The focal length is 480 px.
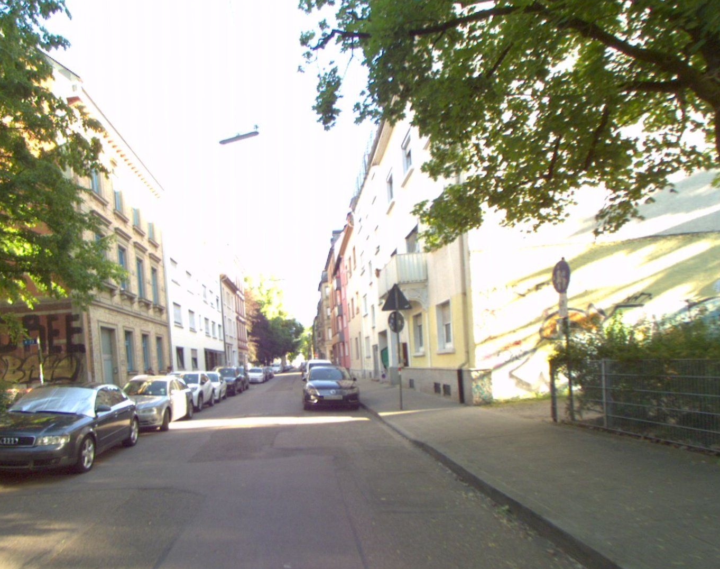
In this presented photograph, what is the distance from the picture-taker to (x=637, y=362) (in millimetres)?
7633

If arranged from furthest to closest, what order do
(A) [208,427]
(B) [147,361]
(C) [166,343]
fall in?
(C) [166,343] → (B) [147,361] → (A) [208,427]

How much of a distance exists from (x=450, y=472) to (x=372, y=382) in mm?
23313

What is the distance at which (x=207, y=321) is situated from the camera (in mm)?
38258

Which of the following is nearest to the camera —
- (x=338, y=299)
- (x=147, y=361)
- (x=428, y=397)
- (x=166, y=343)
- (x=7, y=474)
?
(x=7, y=474)

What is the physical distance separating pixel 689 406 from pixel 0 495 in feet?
30.3

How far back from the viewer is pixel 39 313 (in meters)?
15.4

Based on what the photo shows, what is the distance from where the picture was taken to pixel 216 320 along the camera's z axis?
41.8 metres

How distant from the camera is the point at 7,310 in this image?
15.3m

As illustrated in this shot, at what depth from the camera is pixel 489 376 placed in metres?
12.8

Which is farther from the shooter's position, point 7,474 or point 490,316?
point 490,316

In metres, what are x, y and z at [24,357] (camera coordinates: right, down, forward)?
(-11.91, 2.35, 15.11)

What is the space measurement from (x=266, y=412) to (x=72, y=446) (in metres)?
9.85

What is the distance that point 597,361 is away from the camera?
8126 millimetres

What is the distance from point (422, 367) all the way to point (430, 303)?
271 centimetres

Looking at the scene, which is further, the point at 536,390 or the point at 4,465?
the point at 536,390

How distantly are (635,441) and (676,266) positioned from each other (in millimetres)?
7661

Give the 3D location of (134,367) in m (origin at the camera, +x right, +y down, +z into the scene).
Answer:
(-10.21, 3.56, 20.03)

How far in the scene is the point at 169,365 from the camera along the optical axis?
2535 centimetres

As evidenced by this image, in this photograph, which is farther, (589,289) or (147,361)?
(147,361)

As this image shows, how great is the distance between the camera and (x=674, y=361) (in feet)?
22.5

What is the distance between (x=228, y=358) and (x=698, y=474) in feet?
144

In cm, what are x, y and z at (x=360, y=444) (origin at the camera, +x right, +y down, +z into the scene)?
(0, 331, 984)
